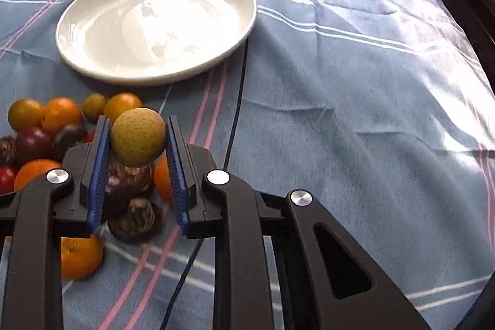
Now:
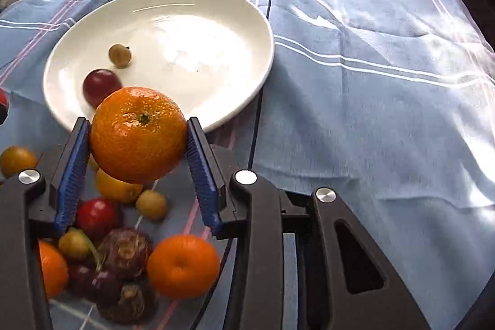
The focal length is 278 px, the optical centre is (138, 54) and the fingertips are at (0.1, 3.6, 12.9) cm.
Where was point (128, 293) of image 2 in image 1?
[138, 204]
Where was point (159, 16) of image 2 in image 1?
out of view
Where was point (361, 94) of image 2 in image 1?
[334, 53]
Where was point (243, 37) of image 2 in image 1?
[231, 4]
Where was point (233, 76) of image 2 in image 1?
[222, 33]
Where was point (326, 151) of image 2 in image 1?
[304, 89]
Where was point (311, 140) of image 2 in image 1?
[291, 82]
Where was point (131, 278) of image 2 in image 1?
[139, 192]
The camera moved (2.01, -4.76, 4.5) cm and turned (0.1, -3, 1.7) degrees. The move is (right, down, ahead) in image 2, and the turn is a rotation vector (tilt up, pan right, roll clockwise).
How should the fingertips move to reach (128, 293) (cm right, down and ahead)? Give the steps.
Same point in image 1: (138, 204)
Lens distortion: too large to triangulate
Depth ≈ 12.7 cm
Right of the camera ≈ -0.6 cm
Down from the camera ≈ 15.1 cm
Offset = (right, down, depth) - fingertips = (-0.6, 15.1, 12.7) - (0.1, 3.6, 12.9) = (-0.7, 11.5, -0.2) cm
Between the fingers? no
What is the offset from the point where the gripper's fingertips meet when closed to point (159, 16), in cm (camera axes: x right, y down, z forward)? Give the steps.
Same point in image 1: out of view, so can't triangulate
Depth ≈ 38.0 cm
Right of the camera = (x - centre x) · depth / focal length = (159 - 138) · 38.0 / 278 = 2.9 cm
Down from the camera = (y - centre y) · depth / focal length = (16 - 54) · 38.0 / 278 = -5.2 cm
Offset = (right, down, depth) - fingertips = (2.9, -5.2, 38.0) - (0.1, 3.6, 12.9) = (2.8, -8.8, 25.1) cm
Between the fingers? no
